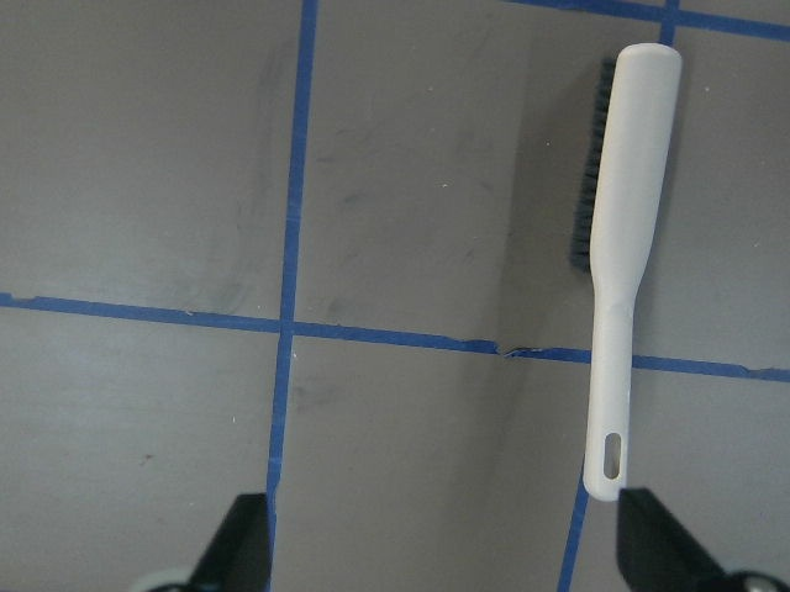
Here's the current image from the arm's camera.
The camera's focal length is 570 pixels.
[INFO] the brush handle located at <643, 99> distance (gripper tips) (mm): 283
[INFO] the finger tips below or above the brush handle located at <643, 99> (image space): below
